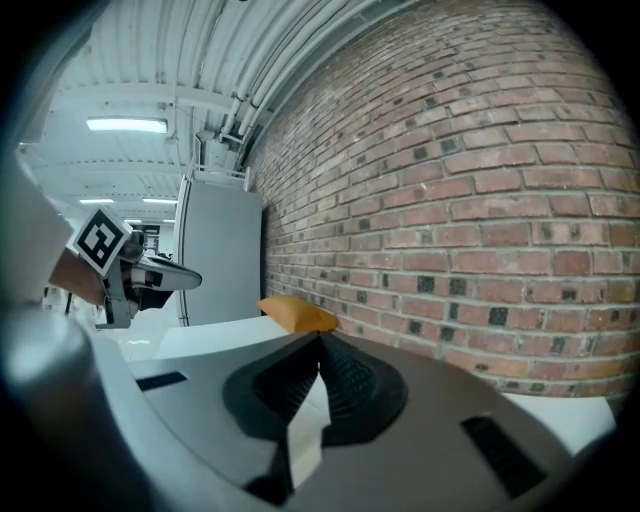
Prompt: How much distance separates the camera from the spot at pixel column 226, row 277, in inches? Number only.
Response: 33.8

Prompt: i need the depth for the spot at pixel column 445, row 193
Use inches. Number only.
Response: 11.5

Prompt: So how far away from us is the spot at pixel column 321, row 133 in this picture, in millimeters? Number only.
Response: 642

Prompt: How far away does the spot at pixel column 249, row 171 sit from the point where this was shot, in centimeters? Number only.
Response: 140.4

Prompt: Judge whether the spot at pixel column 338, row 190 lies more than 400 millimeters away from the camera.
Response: Yep

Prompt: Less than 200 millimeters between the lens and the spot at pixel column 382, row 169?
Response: Nope

